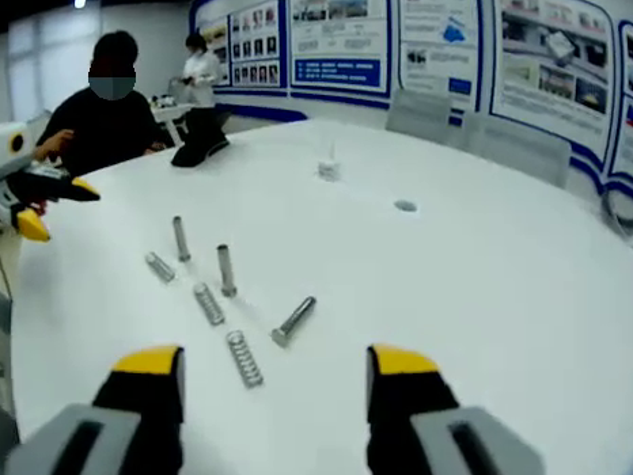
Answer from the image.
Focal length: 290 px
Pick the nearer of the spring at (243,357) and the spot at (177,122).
the spring at (243,357)
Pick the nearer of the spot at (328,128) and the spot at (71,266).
the spot at (71,266)
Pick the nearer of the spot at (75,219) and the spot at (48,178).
the spot at (48,178)
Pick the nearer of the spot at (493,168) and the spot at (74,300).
the spot at (74,300)
